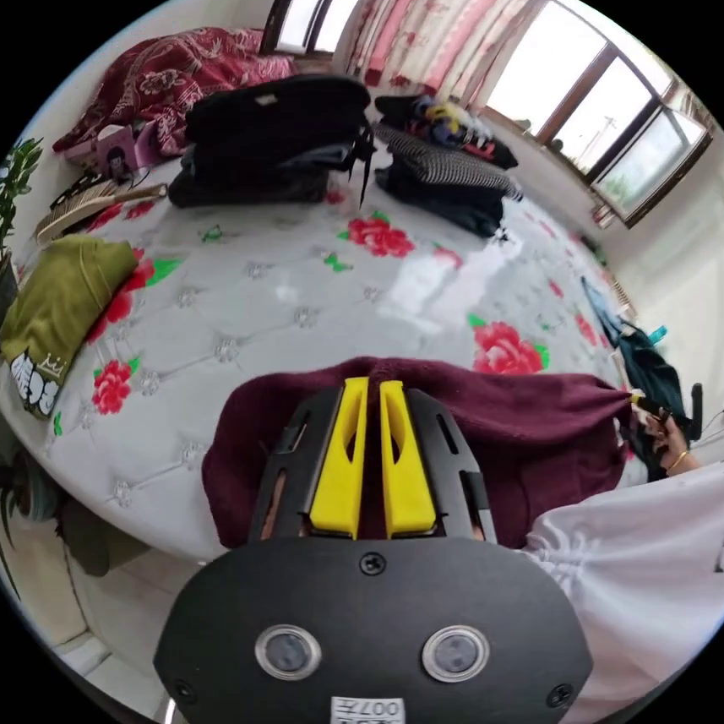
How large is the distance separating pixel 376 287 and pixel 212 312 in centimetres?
27.6

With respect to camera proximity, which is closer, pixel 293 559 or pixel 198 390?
pixel 293 559

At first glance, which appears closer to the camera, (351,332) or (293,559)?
(293,559)

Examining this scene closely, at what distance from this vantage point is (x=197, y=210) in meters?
0.409

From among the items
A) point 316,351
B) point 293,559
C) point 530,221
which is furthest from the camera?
point 530,221

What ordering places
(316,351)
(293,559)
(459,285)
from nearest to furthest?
(293,559)
(316,351)
(459,285)

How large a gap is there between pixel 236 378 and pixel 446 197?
71.7cm

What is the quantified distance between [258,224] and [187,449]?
43.0 centimetres

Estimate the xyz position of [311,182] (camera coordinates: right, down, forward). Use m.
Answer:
(-0.118, -0.400, 0.441)

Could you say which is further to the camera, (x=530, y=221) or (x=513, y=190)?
(x=530, y=221)

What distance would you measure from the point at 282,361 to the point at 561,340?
70.8 centimetres

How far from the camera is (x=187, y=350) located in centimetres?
28.7

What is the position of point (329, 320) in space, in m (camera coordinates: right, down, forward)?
(-0.050, -0.064, 0.364)

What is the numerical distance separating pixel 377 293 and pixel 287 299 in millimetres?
154

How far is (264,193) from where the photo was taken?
42.5 centimetres

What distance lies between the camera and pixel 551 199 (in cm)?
131.8

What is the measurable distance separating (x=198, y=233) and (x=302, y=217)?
0.733 feet

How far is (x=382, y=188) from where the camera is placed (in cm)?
61.2

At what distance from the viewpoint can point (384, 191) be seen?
1.995 ft

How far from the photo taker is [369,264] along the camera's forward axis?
0.443m

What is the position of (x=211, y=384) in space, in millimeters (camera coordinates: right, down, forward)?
(-197, 27, 277)

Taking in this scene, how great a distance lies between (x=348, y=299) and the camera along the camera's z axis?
39.1cm

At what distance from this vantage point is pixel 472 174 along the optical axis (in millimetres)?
520
